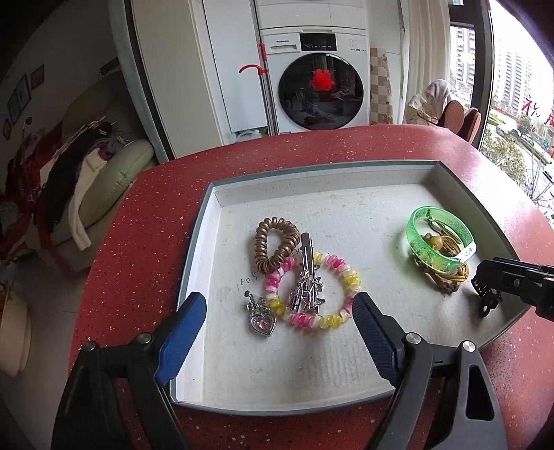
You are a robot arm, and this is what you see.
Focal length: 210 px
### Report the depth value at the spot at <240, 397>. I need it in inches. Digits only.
4.3

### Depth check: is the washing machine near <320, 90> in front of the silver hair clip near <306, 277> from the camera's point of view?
No.

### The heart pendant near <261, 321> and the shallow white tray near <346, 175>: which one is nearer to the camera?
heart pendant

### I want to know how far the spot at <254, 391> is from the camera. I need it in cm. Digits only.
11.3

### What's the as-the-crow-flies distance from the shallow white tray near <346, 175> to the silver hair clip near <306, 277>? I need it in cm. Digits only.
13.3

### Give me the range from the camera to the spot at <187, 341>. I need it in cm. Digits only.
8.4

